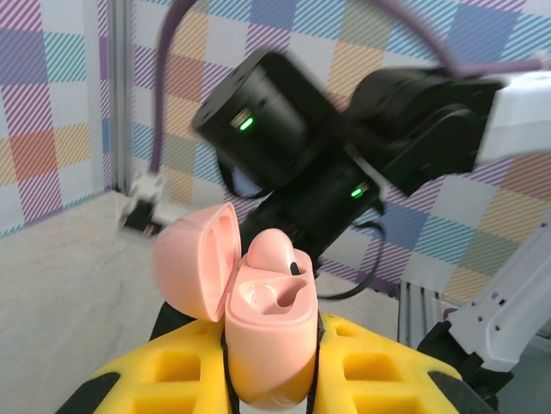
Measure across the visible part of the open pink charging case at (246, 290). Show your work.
Actual size ≈ 4.3 cm
Edge pixels: (189, 215), (312, 376)
Apparent size = √((312 - 189)² + (376 - 215)²) = 203 px
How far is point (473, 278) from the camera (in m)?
0.676
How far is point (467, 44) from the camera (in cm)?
54.3
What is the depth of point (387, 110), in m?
0.197
